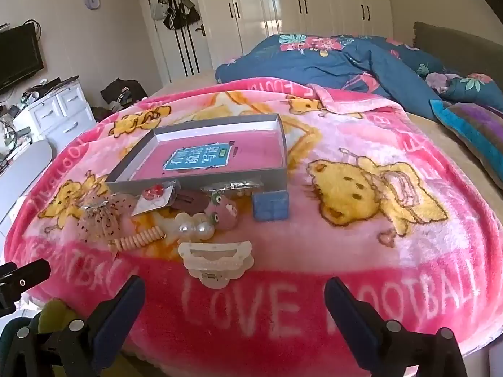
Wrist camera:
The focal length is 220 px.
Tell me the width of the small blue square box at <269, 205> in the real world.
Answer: 1.7 inches
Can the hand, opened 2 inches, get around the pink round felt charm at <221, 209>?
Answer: yes
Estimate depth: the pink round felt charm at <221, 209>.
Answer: 10.1 inches
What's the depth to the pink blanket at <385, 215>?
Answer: 9.2 inches
